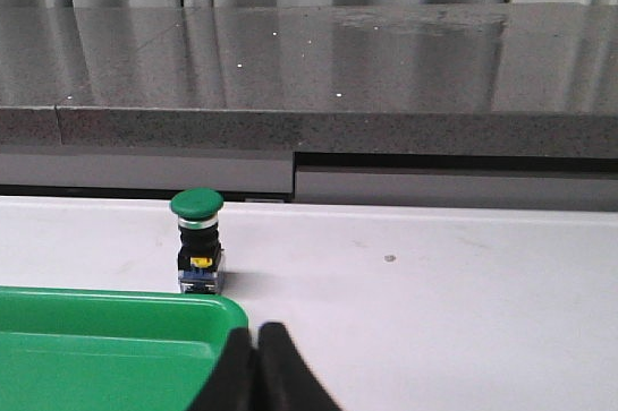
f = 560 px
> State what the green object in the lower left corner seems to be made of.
It seems to be made of plastic.
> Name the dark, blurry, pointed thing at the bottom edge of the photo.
The robot's gripper fingers
> What is the depth gap between the gripper fingertips and the green button seen at (196, 240), along the approach direction only? Report lengths in centimetres. Number only.
26.8
> how much do we shift the wrist sideways to center the fingers on the green button seen at (196, 240)
Report lengths in centimetres. Number only. Use signs: + is right.
-4.4
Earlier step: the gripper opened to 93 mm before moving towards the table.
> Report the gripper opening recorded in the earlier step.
93 mm
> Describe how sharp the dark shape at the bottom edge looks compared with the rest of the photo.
Blurry and out of focus
